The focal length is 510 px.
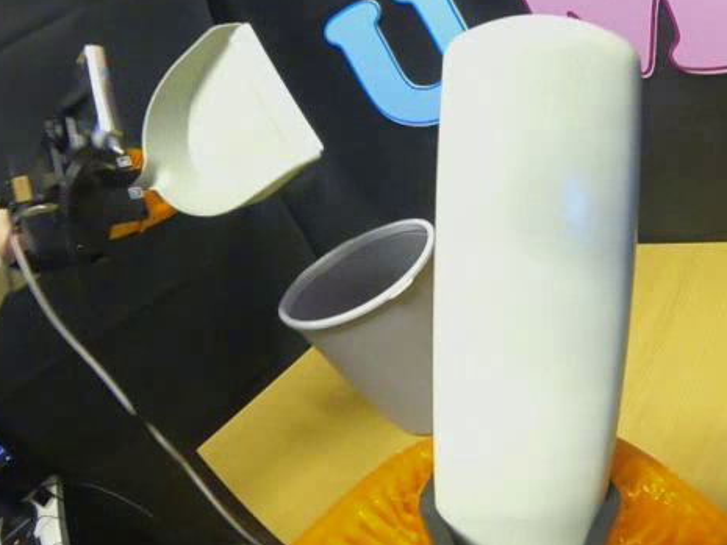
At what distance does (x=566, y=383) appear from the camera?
3.29 inches

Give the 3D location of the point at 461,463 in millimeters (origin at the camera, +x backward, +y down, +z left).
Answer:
(-96, 45, -18)

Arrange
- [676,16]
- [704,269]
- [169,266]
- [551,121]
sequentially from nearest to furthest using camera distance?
[551,121]
[676,16]
[704,269]
[169,266]

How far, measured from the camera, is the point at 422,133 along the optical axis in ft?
2.565

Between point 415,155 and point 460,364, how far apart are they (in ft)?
2.558

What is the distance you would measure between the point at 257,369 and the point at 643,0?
107.1cm

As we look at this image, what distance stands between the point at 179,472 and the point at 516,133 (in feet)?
3.966

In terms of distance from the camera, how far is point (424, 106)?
73.9 cm

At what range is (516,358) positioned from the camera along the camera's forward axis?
0.085 m

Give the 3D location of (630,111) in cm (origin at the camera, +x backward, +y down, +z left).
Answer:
(-7.8, -3.4, -4.8)

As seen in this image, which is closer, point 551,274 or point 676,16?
point 551,274

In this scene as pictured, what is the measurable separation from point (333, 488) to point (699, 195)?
2.156 feet

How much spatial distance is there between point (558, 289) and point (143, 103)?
41.50 inches

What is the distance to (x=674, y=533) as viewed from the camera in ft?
0.245

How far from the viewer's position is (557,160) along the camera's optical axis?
0.077 m

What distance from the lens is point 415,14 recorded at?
627 millimetres

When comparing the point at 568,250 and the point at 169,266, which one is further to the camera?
the point at 169,266

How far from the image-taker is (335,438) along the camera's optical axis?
703mm

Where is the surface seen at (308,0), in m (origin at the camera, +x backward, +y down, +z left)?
(-0.739, -0.514, 0.126)

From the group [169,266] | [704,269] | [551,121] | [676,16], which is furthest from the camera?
[169,266]

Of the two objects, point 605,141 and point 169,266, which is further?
point 169,266

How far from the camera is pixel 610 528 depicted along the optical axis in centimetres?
8.2

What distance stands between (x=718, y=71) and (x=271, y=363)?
1.063 m
